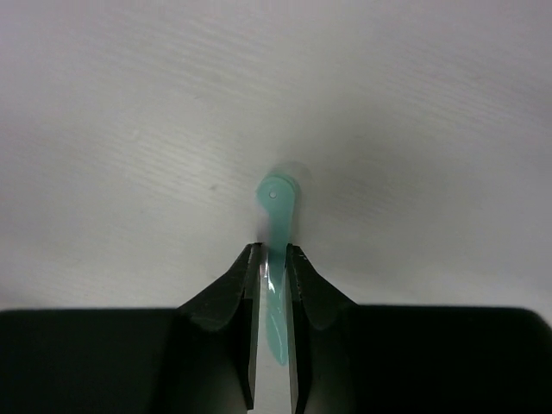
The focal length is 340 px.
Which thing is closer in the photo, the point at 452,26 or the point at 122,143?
the point at 452,26

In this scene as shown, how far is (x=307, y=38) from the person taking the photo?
11.9cm

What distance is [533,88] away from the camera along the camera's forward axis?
119mm

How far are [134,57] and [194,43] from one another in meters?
0.02

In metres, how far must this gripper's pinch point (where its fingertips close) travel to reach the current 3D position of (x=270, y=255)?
0.007

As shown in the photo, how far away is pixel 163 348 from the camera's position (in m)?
0.04

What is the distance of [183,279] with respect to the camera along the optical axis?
167mm

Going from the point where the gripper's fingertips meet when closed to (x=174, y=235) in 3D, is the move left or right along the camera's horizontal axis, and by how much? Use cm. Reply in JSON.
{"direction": "left", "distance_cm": 4.6}

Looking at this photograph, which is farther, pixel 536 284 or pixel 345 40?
pixel 536 284

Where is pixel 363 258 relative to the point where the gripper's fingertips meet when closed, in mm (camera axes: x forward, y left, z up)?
(5, -41, -3)

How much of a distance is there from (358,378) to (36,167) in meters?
0.17

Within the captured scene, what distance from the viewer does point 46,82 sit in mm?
132

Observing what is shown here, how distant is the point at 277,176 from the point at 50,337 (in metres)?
0.11

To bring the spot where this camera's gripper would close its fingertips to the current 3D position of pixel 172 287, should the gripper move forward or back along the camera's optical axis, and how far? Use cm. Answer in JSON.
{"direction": "forward", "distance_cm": 2.1}

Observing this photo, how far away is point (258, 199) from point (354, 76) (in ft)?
0.20

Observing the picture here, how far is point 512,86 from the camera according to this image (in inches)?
4.71

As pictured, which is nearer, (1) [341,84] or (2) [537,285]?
(1) [341,84]

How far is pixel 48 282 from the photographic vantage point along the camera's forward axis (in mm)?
176

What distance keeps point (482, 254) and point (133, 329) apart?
6.19 inches

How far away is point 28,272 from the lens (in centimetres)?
17.4

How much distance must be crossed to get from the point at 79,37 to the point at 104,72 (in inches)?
0.56

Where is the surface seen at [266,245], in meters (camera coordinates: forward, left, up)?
(0.154, 0.003, -0.018)

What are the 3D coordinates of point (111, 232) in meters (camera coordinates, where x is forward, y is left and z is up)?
(0.159, 0.076, -0.013)

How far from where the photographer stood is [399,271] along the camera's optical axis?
156 mm

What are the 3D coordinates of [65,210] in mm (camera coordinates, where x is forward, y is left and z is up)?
(156, 97, -2)
